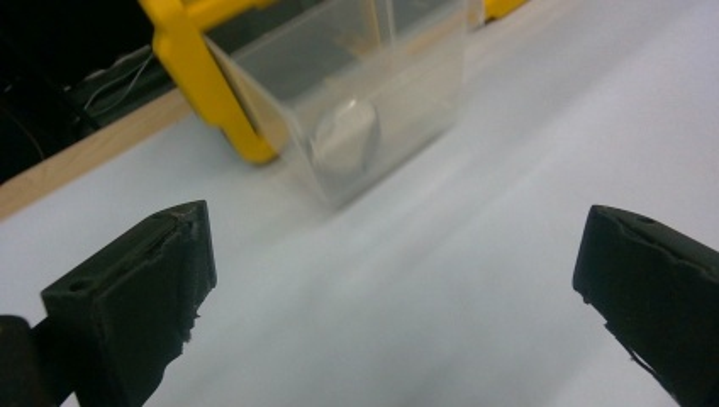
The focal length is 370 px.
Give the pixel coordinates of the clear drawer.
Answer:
(373, 94)

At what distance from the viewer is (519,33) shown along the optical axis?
324mm

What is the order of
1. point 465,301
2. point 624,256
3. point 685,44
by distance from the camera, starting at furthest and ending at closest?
point 685,44, point 465,301, point 624,256

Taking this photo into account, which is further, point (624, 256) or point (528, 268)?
point (528, 268)

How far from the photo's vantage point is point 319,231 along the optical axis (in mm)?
240

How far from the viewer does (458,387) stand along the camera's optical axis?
173mm

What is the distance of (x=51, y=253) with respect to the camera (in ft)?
0.90

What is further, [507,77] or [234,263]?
[507,77]

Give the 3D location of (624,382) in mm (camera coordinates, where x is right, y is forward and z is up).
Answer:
(119, 162, -80)

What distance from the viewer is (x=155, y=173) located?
30.7 centimetres

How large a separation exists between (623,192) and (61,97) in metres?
1.62

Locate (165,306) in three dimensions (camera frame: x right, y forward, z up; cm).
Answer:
(-3.7, 7.1, -2.0)

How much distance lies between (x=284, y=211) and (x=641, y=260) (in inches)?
8.42

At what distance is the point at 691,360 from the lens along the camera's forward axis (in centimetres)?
6.1

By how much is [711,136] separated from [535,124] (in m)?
0.10

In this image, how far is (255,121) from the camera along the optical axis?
0.799ft

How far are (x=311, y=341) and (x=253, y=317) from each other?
0.04 meters

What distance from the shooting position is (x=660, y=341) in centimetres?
6.6
